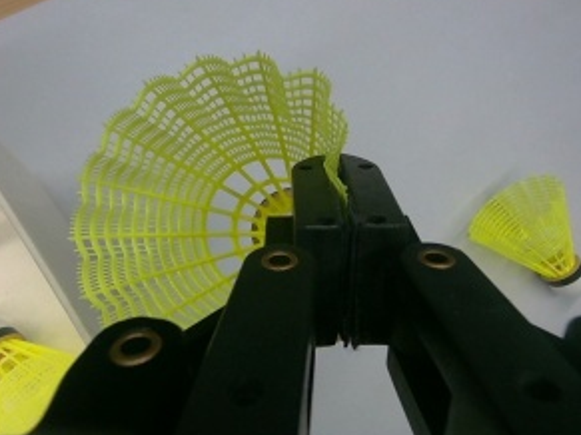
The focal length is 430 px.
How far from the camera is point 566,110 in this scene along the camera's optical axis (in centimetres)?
35.3

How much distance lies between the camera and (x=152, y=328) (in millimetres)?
67

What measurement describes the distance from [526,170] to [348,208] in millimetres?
290

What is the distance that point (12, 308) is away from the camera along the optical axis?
0.247 m

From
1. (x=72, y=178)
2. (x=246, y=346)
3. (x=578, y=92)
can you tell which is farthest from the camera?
(x=578, y=92)

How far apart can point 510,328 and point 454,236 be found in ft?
0.840

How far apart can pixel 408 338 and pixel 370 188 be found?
3.8 centimetres

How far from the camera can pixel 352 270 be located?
0.290 ft

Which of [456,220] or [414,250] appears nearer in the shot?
[414,250]

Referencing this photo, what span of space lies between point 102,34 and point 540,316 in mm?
368

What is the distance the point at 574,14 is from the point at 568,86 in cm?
8.8

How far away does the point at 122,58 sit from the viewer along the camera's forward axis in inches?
12.13

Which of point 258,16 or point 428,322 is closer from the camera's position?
point 428,322

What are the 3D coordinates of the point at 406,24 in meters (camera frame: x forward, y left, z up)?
(0.358, -0.098, 0.163)

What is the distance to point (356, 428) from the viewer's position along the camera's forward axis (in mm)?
256

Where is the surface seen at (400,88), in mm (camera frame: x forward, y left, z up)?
(335, -86, 101)

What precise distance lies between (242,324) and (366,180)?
5.6 centimetres

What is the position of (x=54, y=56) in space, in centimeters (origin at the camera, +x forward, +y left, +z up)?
(30.1, 16.4, 11.2)

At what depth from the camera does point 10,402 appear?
201mm

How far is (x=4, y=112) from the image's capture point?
0.929ft

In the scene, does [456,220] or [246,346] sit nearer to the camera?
[246,346]

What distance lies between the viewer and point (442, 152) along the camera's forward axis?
1.058ft

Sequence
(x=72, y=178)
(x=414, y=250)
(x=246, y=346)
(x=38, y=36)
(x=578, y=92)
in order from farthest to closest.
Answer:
(x=578, y=92)
(x=38, y=36)
(x=72, y=178)
(x=414, y=250)
(x=246, y=346)
